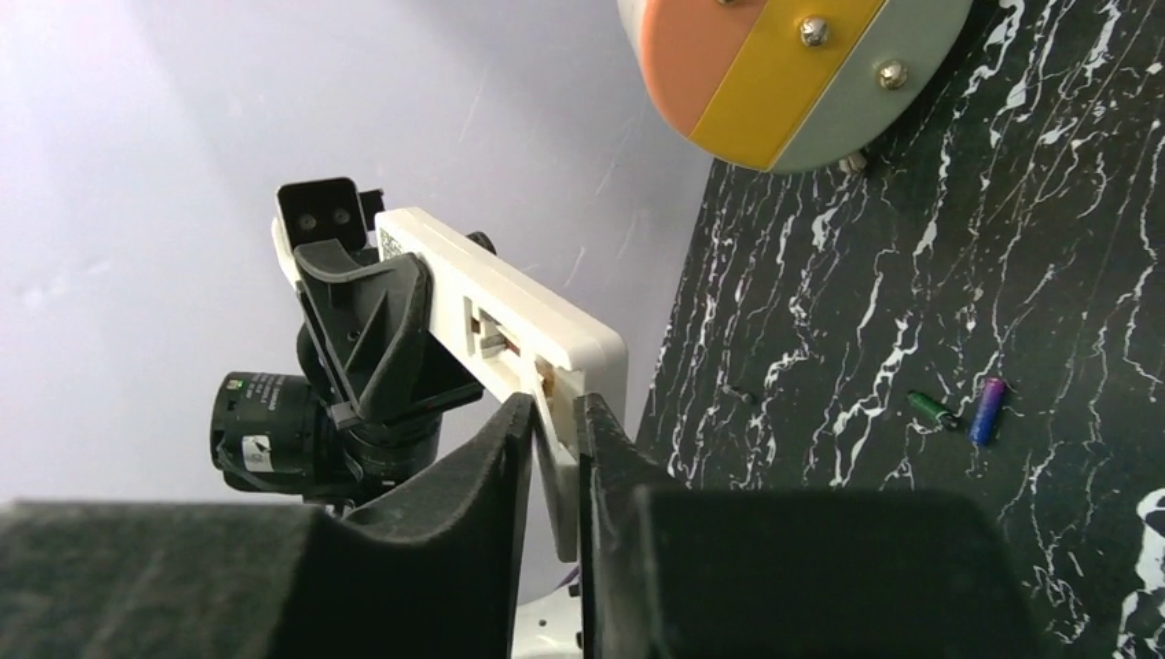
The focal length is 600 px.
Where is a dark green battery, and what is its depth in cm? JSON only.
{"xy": [923, 404], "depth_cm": 41.9}
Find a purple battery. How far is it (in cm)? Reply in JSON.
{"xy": [992, 383], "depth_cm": 37.7}
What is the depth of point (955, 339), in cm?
41.7
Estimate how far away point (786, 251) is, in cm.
61.9
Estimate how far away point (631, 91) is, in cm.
78.1
